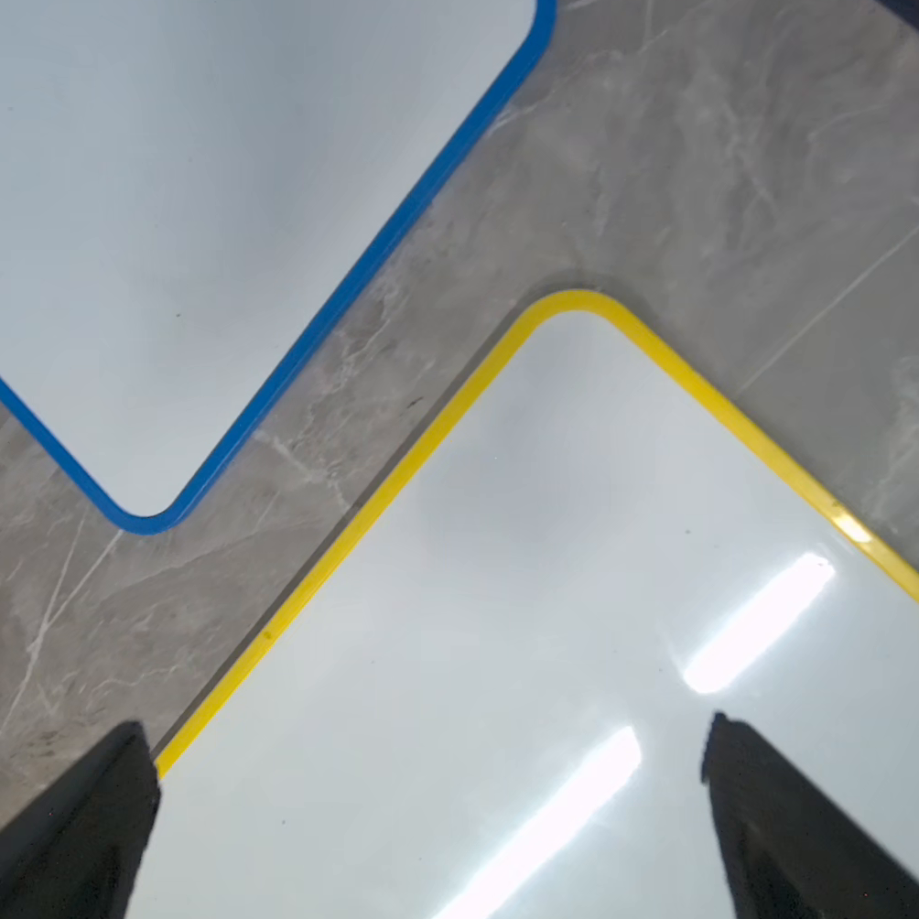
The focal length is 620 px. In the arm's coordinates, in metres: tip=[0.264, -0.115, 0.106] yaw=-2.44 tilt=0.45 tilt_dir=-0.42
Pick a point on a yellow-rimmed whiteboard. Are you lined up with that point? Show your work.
Yellow-rimmed whiteboard: at (435, 794)
Spot straight below the gripper: (502, 565)
Offset right in the picture ≈ -0.022 m
Offset up in the picture ≈ -0.072 m
Picture right, in the arm's axes = (cos(yaw), sin(yaw)) = (cos(-2.44), sin(-2.44)) = (-0.764, -0.645)
Picture up, in the arm's axes = (-sin(yaw), cos(yaw)) = (0.645, -0.764)
Move = offset right * picture right + offset up * picture up = -0.022 * (-0.764, -0.645) + (-0.072) * (0.645, -0.764) = (-0.030, 0.069) m
Target = tip + move = (0.264, -0.115) + (-0.030, 0.069) = (0.234, -0.046) m
Length of the move = sqrt((-0.030)^2 + 0.069^2) = 0.075 m
Lined up (within 0.02 m)? 0.075 >= 0.02, so no
